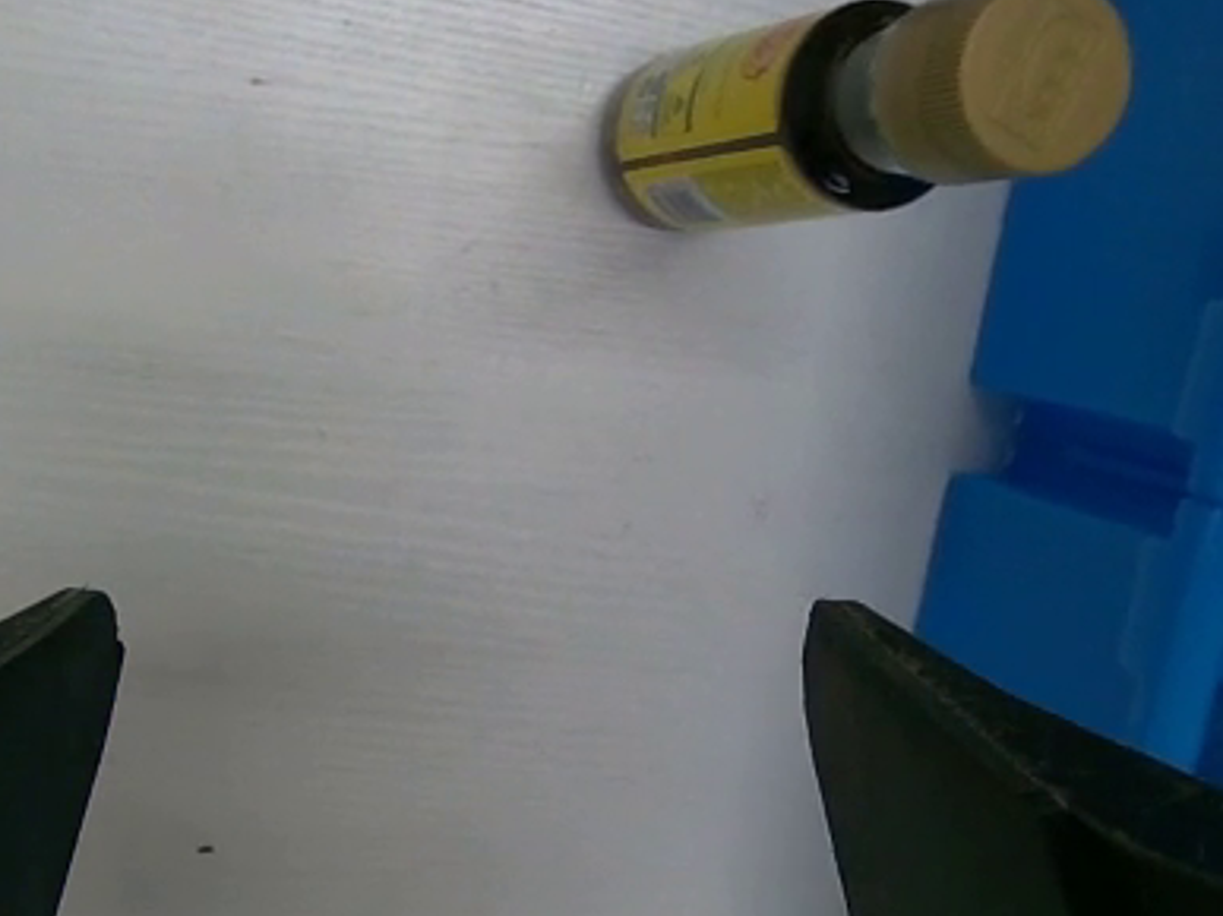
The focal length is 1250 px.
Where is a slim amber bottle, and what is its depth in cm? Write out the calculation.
Position in the image: (870, 102)
Edges: (847, 3), (892, 207)
Size in pixels = √((892 - 847)² + (207 - 3)²) = 209 px
Real size ≈ 3.6 cm
Depth = focal length × real size / size in pixels = 1250 × 3.6 / 209 = 21.5 cm
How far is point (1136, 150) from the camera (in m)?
0.286
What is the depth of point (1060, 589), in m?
0.298
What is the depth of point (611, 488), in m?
0.335
